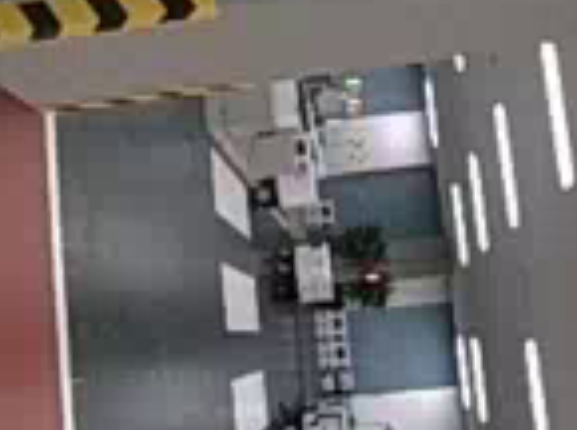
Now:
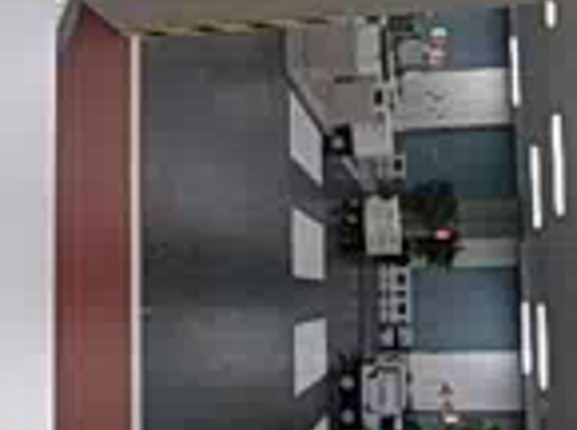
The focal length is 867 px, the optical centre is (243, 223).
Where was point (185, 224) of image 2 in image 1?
[111, 288]
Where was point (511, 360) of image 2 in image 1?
[450, 395]
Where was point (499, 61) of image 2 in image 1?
[415, 105]
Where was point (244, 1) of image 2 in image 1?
[152, 74]
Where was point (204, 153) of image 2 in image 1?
[128, 218]
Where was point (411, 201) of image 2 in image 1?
[342, 245]
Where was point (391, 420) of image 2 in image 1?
out of view
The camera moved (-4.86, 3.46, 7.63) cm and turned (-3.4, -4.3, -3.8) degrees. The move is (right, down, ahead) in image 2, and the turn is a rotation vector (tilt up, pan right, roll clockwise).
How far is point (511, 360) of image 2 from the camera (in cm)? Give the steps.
In image 1: (450, 395)
Lens distortion: small
Corrected for the turn = (450, 395) rotated by (3.4, 4.3, 3.8) degrees = (507, 361)
Parallax in x = 507 - 511 = -4 px, too small to triangulate
Depth: about 1102.6 cm
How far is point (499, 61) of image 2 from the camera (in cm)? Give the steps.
In image 1: (415, 105)
Lens distortion: small
Corrected for the turn = (415, 105) rotated by (3.4, 4.3, 3.8) degrees = (495, 64)
Parallax in x = 495 - 499 = -4 px, too small to triangulate
Depth: about 1107.8 cm
